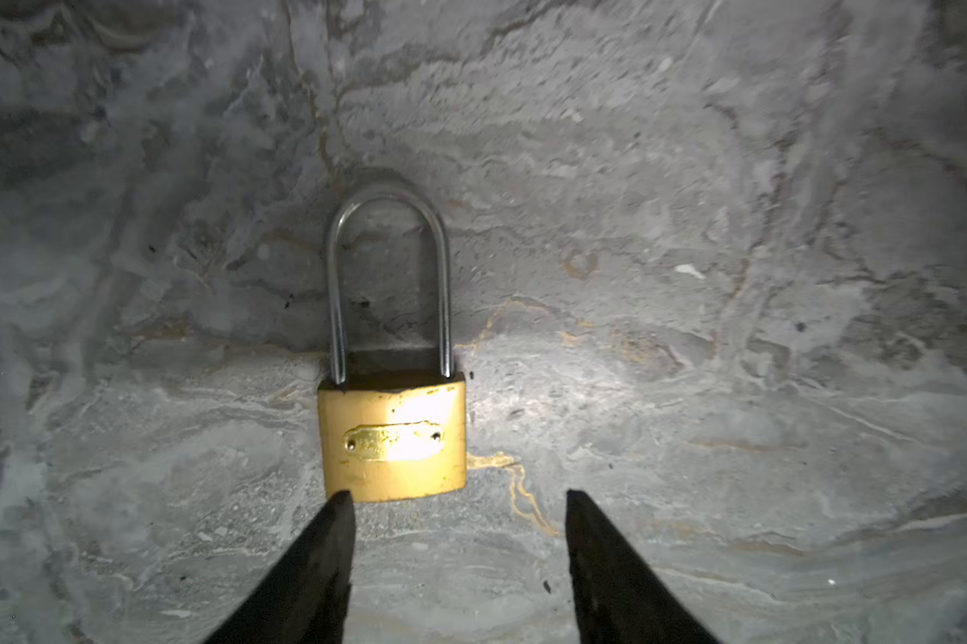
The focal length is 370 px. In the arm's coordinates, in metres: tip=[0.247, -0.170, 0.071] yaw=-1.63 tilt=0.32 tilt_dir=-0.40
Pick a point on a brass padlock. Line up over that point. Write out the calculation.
Brass padlock: pixel (393, 441)
Spot straight below the gripper: (445, 421)
Offset right in the picture ≈ -0.021 m
Offset up in the picture ≈ -0.005 m
Picture right, in the arm's axes = (cos(yaw), sin(yaw)) = (cos(-1.63), sin(-1.63)) = (-0.059, -0.998)
Picture up, in the arm's axes = (-sin(yaw), cos(yaw)) = (0.998, -0.059)
Move = offset right × picture right + offset up × picture up = -0.021 × (-0.059, -0.998) + (-0.005) × (0.998, -0.059) = (-0.004, 0.021) m
Target = tip + move = (0.247, -0.170) + (-0.004, 0.021) = (0.243, -0.149) m
Length of the move = √((-0.004)² + 0.021²) = 0.021 m
Lined up already (within 0.02 m)? 0.021 ≥ 0.02, so no
